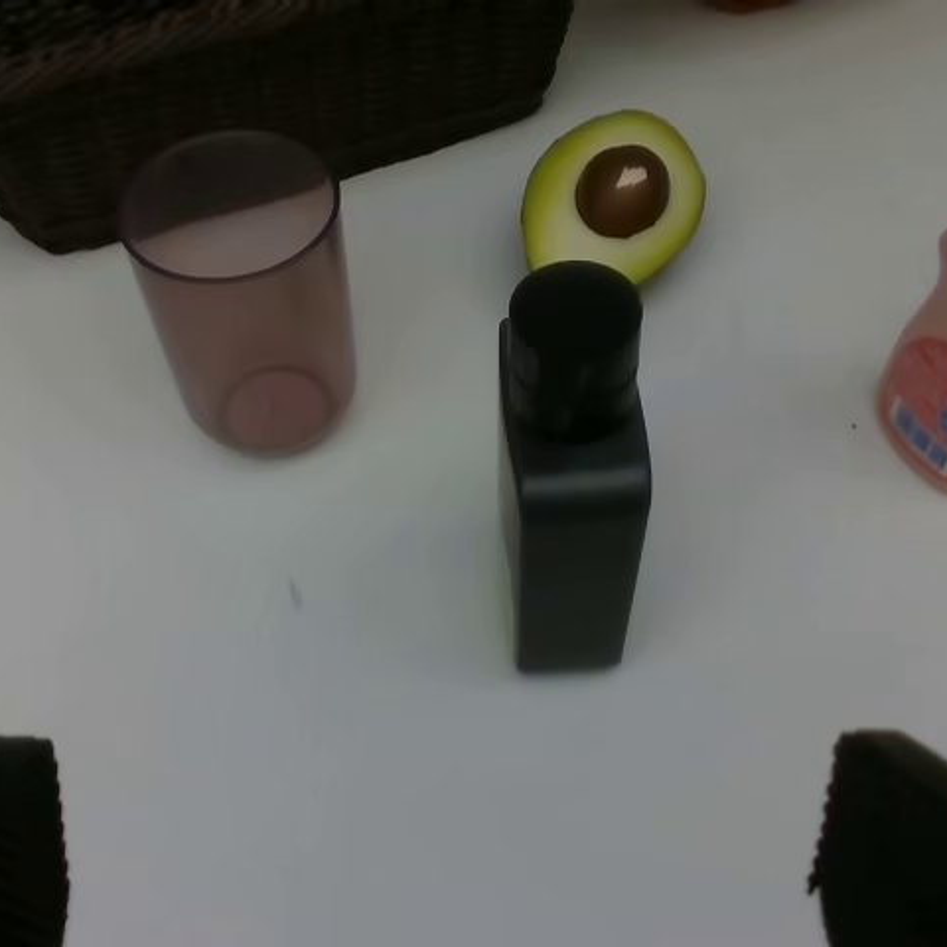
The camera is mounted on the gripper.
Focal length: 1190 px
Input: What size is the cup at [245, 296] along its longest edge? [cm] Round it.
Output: 11
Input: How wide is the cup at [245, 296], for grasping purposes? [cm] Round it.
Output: 6
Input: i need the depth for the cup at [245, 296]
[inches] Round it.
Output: 14
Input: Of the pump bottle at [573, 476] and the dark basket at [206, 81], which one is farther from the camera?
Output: dark basket
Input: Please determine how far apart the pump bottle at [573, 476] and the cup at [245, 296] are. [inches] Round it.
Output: 5
